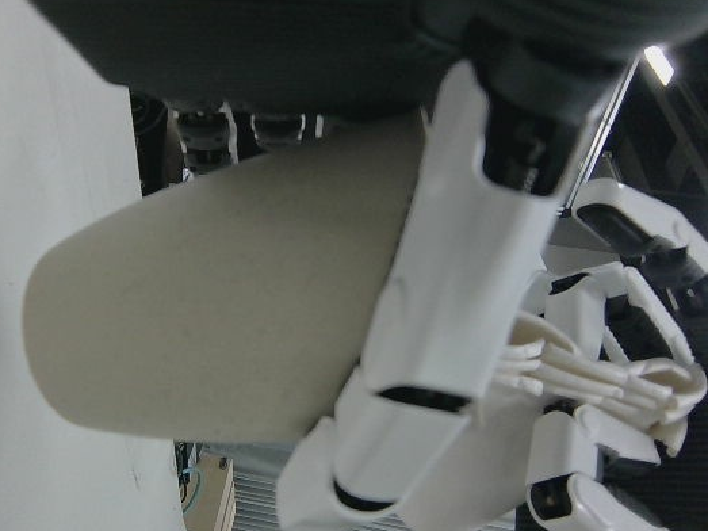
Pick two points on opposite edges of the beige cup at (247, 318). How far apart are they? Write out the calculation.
Physical span: about 5.4 cm
Edge pixels: (205, 176), (283, 440)
Span in pixels = sqrt((283 - 205)^2 + (440 - 176)^2) = 275 px
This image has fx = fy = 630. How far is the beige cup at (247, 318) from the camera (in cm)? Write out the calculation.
Distance = focal length * physical span / span in pixels = 630 * 5.4 / 275 = 12.4 cm
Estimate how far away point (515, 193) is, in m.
0.07
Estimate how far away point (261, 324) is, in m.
0.11
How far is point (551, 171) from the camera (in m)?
0.07
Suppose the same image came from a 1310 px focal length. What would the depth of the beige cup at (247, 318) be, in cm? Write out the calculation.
Distance = focal length * physical span / span in pixels = 1310 * 5.4 / 275 = 25.7 cm
